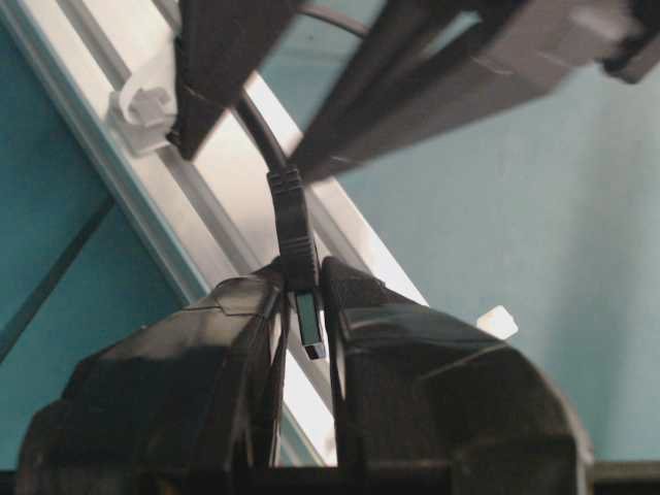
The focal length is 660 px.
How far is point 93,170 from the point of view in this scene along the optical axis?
0.216 metres

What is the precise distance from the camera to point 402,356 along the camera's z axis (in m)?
0.075

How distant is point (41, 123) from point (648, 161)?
262 millimetres

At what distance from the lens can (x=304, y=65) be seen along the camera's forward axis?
0.263 metres

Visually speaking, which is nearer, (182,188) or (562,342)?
(182,188)

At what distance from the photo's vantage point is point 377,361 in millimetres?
75

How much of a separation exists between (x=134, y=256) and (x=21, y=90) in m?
0.071

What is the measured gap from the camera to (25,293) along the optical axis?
193 mm

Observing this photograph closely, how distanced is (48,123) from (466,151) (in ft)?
0.526

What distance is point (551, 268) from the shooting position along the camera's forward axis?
260 mm

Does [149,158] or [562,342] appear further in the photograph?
[562,342]

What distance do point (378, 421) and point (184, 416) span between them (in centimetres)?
1.9

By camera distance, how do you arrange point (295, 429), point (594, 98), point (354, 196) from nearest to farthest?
point (295, 429), point (354, 196), point (594, 98)

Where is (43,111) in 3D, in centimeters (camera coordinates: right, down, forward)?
(-9.2, -4.4, 22.0)

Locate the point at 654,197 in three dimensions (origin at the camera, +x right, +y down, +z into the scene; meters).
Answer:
(0.153, -0.021, 0.297)

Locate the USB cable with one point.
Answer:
(297, 259)

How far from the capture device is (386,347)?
3.09 inches

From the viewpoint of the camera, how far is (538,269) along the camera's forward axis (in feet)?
0.845
